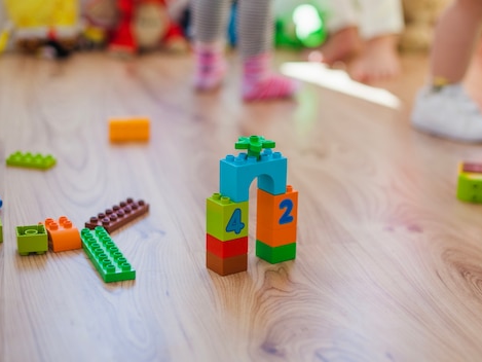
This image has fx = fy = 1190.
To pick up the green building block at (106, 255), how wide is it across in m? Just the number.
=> 0.027
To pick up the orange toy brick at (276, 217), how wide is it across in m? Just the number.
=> 0.036
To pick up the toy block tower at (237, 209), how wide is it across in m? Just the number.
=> 0.081
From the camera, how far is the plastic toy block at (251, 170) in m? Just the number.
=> 1.044
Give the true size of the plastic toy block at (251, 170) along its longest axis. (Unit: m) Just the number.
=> 0.060
